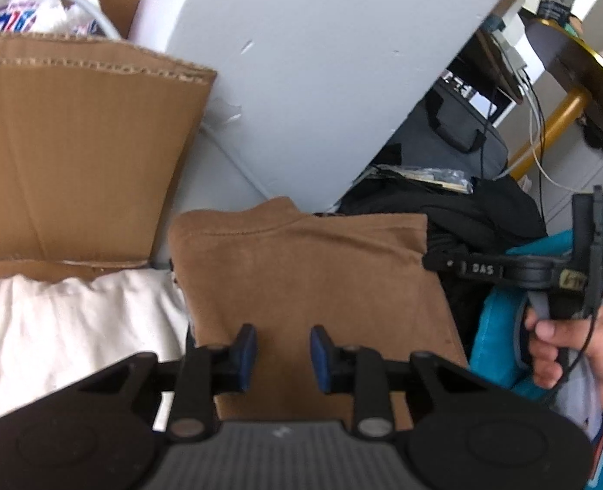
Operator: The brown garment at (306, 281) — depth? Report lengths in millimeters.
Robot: It's about 228 mm away.
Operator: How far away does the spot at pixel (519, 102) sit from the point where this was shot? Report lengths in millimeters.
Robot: The depth is 553 mm.
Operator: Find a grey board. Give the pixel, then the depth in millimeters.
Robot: (328, 61), 217 mm
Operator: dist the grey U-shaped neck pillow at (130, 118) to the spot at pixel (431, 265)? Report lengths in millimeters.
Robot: I'd need a view that shows the grey U-shaped neck pillow, and this one doesn't.
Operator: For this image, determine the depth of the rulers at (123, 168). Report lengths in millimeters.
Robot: No rulers in view, so I can't say.
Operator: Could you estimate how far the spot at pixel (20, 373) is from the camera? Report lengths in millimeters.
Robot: The spot at pixel (20, 373) sits about 158 mm away.
